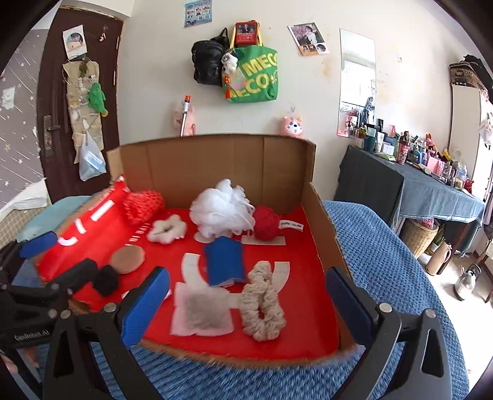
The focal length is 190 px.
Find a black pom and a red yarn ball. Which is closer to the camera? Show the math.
Black pom: pixel (105, 282), depth ~ 15.9 cm
Red yarn ball: pixel (266, 230), depth ~ 25.9 cm
Depths: 15.9 < 25.9
Answer: black pom
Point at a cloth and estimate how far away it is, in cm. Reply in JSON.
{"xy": [373, 252], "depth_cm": 24.5}
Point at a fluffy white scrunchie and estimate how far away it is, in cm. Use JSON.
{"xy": [259, 293], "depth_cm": 16.1}
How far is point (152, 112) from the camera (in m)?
1.15
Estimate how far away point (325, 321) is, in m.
0.15
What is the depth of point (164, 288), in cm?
9.7
